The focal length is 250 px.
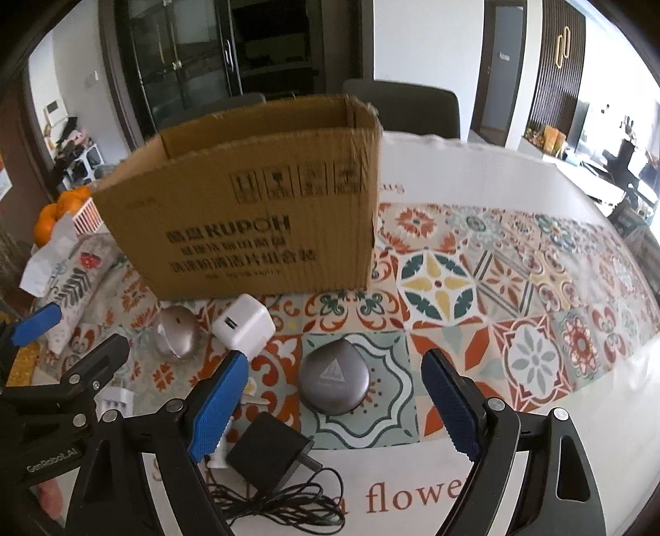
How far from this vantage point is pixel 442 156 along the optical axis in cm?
44.0

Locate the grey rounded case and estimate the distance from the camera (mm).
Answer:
(333, 377), 170 mm

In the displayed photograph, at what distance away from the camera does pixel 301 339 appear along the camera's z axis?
8.59 inches

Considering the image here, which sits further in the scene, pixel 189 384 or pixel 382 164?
pixel 382 164

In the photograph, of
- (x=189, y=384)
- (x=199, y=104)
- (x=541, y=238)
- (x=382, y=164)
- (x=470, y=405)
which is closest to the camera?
(x=470, y=405)

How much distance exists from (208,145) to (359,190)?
211 mm

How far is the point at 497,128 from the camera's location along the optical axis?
2455 millimetres

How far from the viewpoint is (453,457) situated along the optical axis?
5.83 inches

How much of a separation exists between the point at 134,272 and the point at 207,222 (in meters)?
0.228

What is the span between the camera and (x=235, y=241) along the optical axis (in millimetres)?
181

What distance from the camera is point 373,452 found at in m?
0.158

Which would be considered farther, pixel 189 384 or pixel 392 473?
pixel 189 384

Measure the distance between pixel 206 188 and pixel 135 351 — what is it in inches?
7.99

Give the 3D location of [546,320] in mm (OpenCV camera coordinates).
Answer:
(240, 42, 211)

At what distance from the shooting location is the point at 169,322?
198mm

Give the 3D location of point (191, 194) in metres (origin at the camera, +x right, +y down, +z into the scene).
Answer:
(-0.094, -0.059, 0.142)

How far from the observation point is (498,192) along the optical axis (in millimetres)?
362

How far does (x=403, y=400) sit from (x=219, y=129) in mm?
327
